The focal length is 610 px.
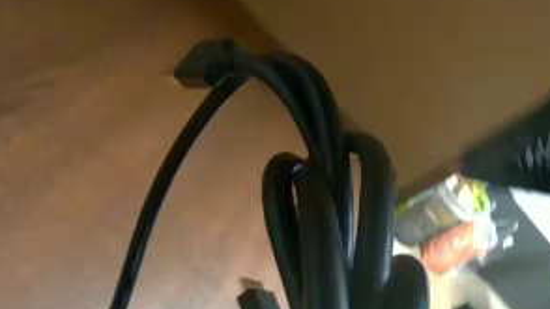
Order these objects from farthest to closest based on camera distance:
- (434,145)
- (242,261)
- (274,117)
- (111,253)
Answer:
(434,145) → (274,117) → (242,261) → (111,253)

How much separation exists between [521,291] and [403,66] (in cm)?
235.1

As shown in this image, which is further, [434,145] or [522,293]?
[522,293]

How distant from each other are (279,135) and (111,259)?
1.029 feet

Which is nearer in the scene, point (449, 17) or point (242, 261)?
point (242, 261)

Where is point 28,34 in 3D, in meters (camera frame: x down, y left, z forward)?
(-0.102, 0.209, 0.562)

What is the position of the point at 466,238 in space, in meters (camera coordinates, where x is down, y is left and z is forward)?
(0.358, -0.819, 2.499)

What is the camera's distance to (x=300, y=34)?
0.863m

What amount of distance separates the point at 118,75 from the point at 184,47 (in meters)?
0.120

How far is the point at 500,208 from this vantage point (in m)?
2.650

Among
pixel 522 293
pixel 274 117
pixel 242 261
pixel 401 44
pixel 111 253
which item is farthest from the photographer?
pixel 522 293

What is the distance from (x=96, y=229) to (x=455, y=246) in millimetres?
2243

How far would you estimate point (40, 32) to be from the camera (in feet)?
1.882

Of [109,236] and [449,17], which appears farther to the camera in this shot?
[449,17]

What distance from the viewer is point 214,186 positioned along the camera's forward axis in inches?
24.34

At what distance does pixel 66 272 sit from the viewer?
0.459 m

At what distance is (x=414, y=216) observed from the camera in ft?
8.099

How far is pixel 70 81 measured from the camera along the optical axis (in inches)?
22.24

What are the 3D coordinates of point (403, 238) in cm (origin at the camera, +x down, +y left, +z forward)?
(36.4, -55.7, 257.1)

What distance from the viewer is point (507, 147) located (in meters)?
0.226

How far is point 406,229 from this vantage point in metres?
2.523

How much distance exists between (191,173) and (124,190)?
0.083m

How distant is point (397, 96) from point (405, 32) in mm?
94
